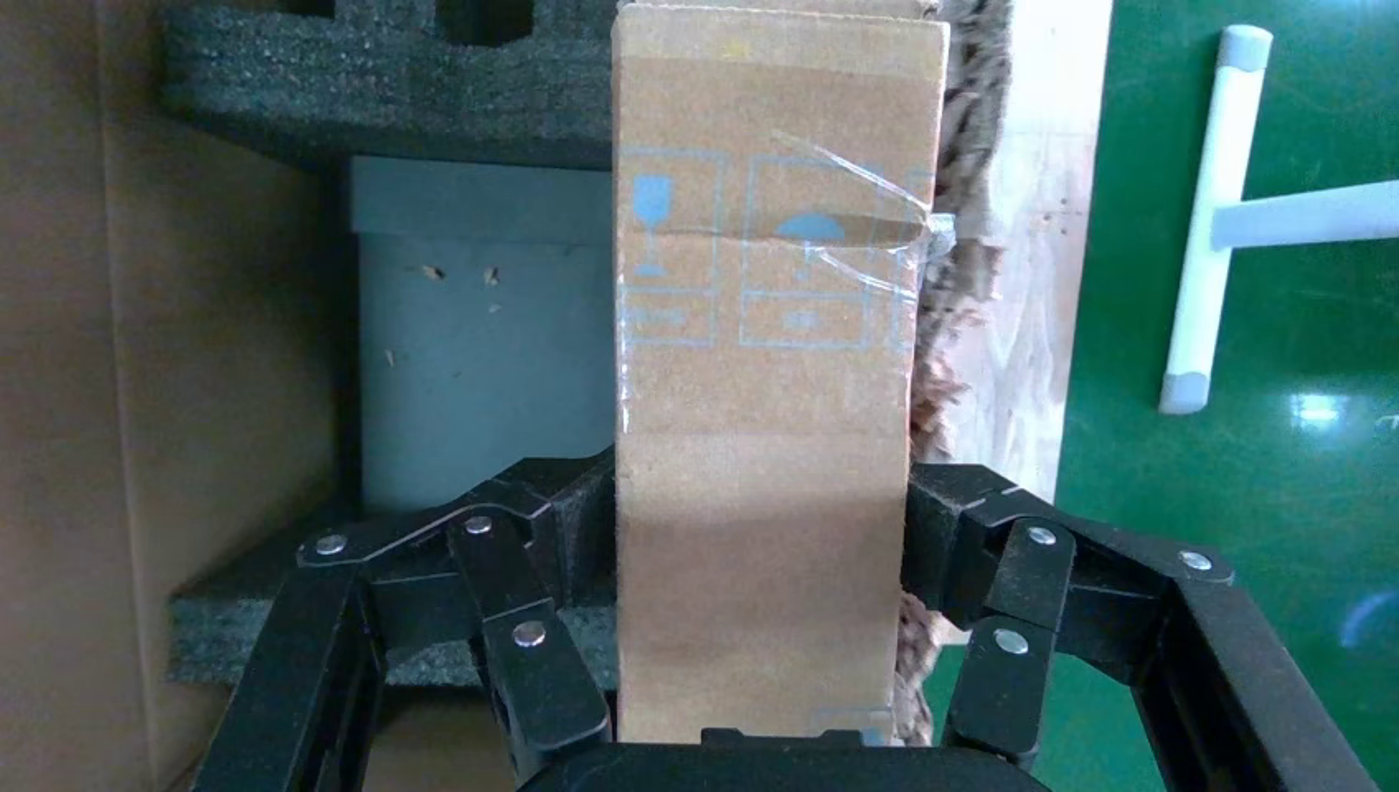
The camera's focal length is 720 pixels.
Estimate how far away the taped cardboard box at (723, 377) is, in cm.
12.4
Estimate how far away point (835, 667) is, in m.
0.134
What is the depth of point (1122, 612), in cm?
10.4
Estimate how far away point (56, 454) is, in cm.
26.5
